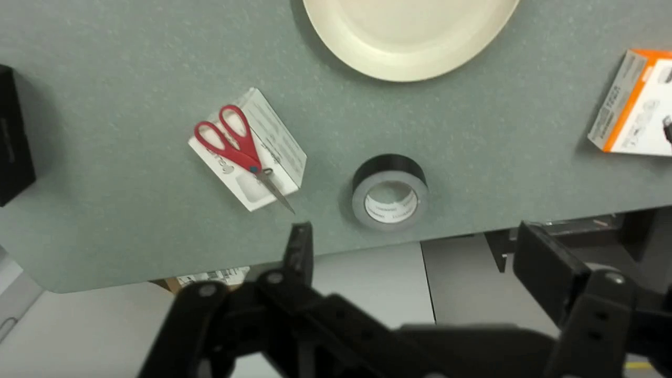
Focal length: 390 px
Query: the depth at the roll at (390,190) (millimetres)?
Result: I'd estimate 625mm.
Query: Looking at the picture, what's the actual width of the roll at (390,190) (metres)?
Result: I'd say 0.109m.
